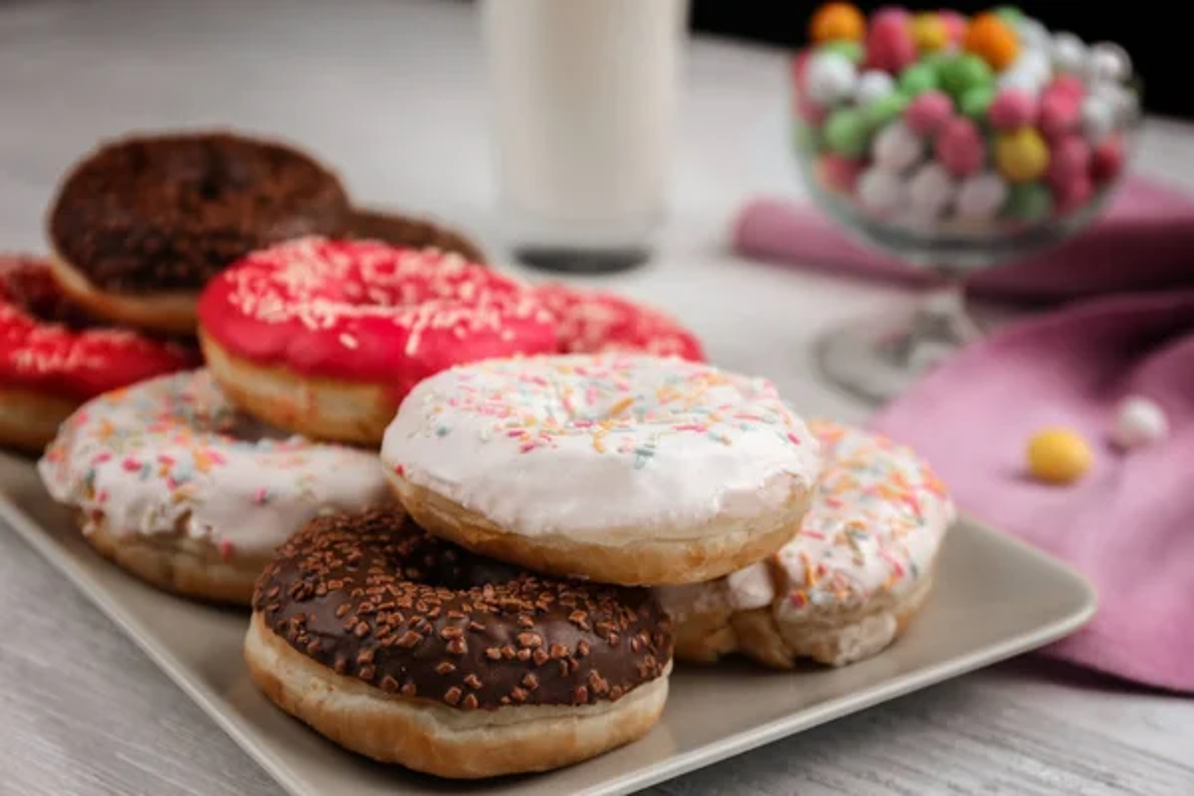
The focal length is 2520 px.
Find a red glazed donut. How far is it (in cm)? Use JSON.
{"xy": [355, 329], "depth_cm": 60.3}
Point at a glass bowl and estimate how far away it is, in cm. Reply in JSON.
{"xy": [940, 229], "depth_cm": 77.5}
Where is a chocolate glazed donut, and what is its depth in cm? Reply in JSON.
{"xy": [452, 653], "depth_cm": 51.4}
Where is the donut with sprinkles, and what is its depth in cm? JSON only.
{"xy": [605, 466], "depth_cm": 53.4}
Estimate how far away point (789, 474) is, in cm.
54.8
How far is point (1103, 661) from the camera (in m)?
0.598
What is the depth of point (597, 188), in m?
0.880
